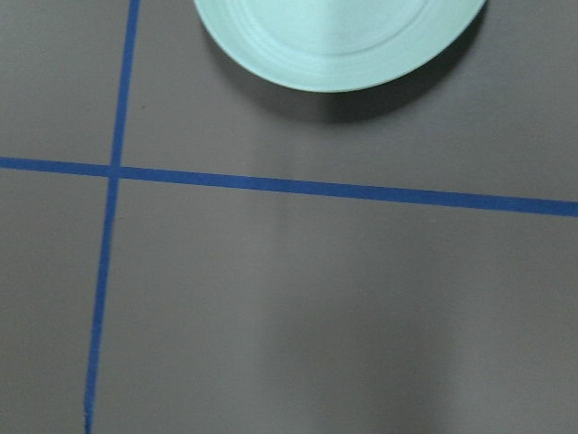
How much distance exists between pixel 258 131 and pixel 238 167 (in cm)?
3.3

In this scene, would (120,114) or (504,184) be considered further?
(120,114)

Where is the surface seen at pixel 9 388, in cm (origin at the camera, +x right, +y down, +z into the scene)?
(-25.1, 15.4, 37.6)

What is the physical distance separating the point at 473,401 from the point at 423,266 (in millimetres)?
100

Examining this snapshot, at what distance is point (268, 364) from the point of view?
1.078 feet

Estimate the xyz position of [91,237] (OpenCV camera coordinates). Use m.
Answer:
(-0.172, 0.018, 0.367)

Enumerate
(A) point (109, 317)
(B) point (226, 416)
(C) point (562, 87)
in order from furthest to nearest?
(A) point (109, 317), (B) point (226, 416), (C) point (562, 87)

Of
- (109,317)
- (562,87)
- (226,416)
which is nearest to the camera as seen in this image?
(562,87)

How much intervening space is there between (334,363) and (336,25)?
0.26 meters

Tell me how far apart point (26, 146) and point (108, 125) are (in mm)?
86

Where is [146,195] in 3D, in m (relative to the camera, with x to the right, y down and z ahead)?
(-0.122, -0.018, 0.358)

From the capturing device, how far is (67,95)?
380 millimetres

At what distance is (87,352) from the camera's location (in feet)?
1.19

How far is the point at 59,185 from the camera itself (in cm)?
37.6

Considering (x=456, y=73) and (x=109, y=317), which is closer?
(x=456, y=73)

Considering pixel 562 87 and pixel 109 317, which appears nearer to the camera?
pixel 562 87

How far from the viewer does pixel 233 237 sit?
0.34 metres

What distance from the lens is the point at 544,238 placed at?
294 mm

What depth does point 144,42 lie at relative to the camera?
36.7 cm

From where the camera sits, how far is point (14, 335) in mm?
378

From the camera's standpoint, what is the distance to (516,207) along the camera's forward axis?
29.9 cm

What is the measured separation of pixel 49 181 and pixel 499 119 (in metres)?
0.38
